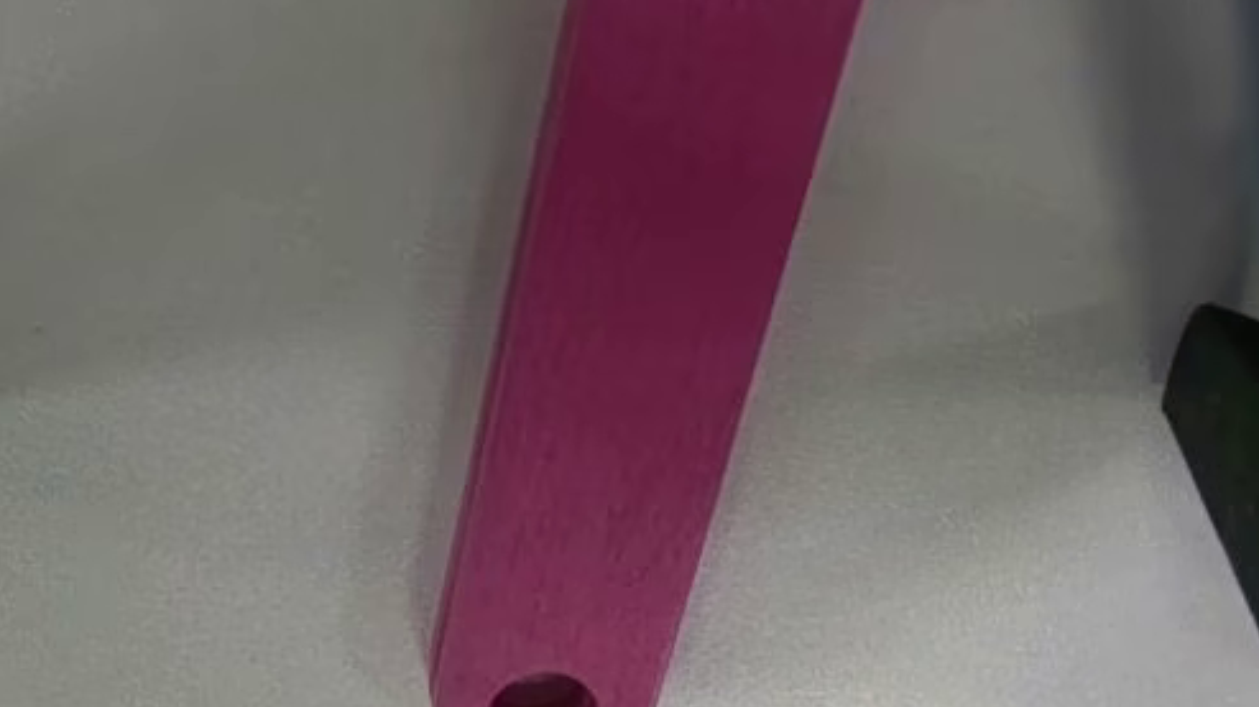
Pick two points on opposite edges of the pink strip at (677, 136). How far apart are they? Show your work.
Physical span ≈ 1.9 cm
Edges: (553, 101), (811, 174)
Span in the image = √((811 - 553)² + (174 - 101)²) = 268 px
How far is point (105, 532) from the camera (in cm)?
13.3
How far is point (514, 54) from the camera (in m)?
0.12
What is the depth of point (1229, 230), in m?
0.12
